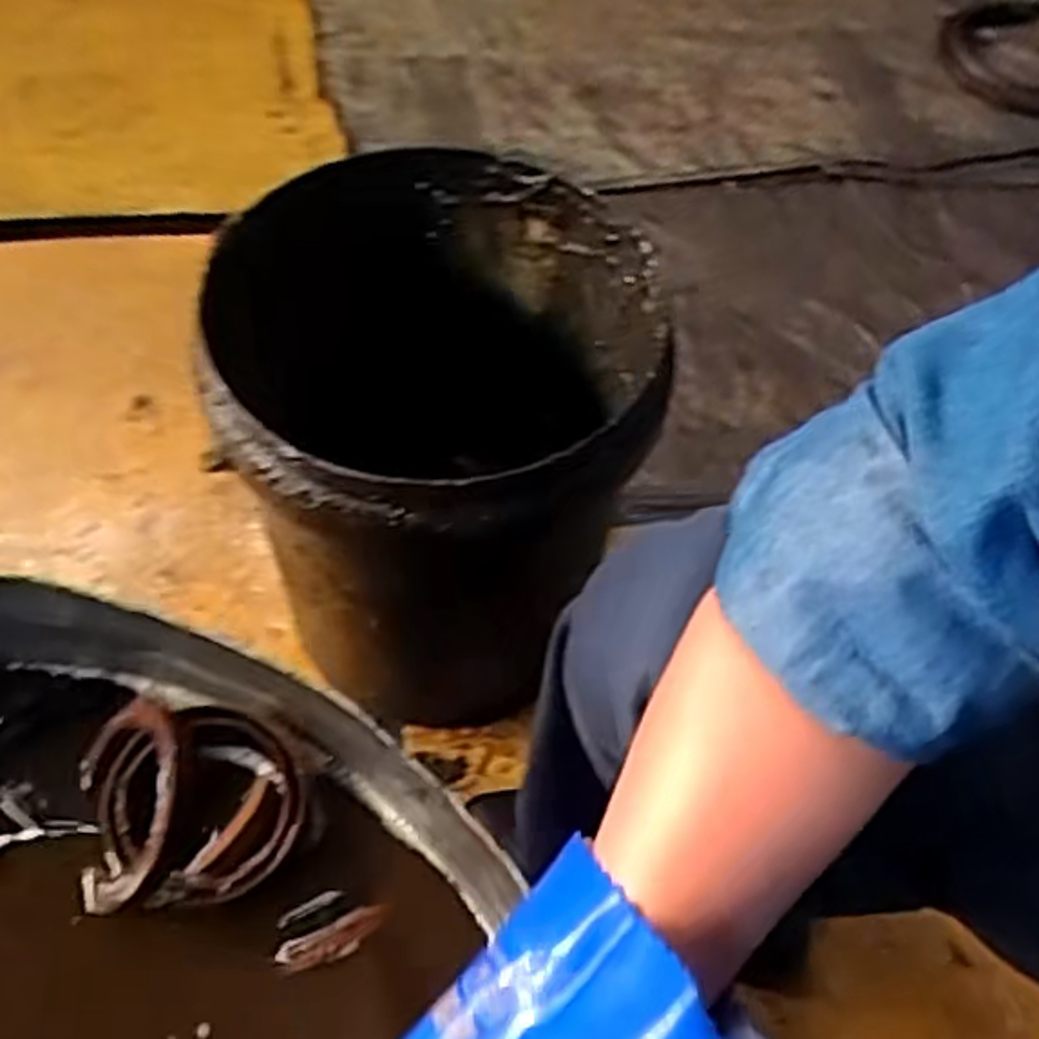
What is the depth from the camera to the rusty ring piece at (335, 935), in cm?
46.1
